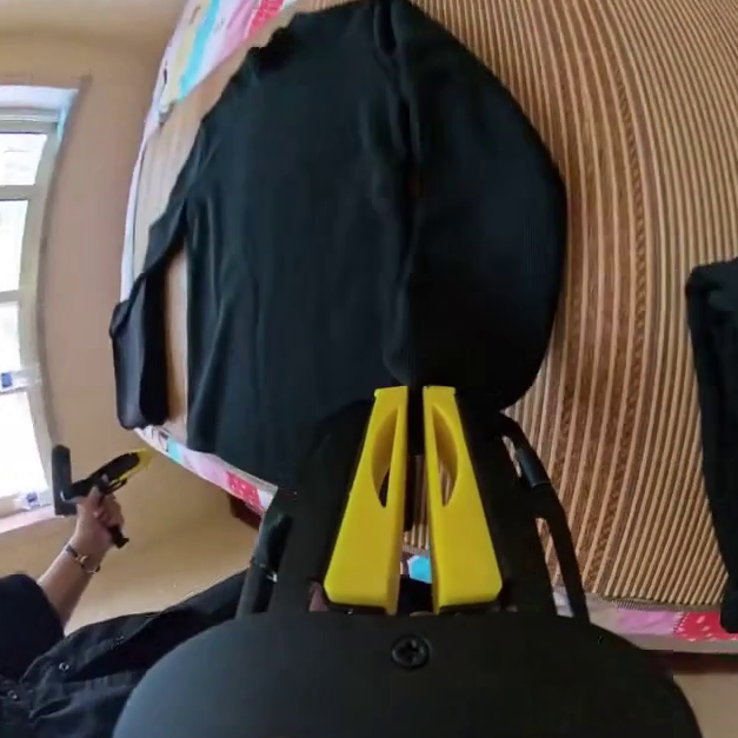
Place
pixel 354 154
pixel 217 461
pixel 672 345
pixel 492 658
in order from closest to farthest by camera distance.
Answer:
1. pixel 492 658
2. pixel 672 345
3. pixel 354 154
4. pixel 217 461

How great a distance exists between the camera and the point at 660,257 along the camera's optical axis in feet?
0.582

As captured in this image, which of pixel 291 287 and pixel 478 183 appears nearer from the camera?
pixel 478 183

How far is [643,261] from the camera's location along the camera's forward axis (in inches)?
7.34

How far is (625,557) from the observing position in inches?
7.90

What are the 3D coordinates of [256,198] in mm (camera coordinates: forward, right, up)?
(397, -152, 225)

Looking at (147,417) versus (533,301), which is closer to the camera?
(533,301)

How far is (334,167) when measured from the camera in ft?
1.061

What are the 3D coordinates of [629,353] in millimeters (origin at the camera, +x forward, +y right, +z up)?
(201, 196, 16)

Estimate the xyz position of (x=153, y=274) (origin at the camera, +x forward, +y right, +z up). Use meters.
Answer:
(0.598, -0.448, 0.200)

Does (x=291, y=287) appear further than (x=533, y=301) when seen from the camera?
Yes

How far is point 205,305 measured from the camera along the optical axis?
1.633 ft

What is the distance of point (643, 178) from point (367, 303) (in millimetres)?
267

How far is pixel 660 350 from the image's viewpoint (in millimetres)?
185

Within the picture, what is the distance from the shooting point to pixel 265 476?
0.449 m

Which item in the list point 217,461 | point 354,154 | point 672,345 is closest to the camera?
point 672,345

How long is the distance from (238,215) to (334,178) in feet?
0.570

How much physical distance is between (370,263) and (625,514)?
0.327 metres

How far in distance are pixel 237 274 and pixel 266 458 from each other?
254mm

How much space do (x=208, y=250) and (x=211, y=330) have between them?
12.5 centimetres

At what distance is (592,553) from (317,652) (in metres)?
0.296

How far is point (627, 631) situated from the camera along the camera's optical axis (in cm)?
19.0

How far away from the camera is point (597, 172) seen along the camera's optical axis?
0.197 meters
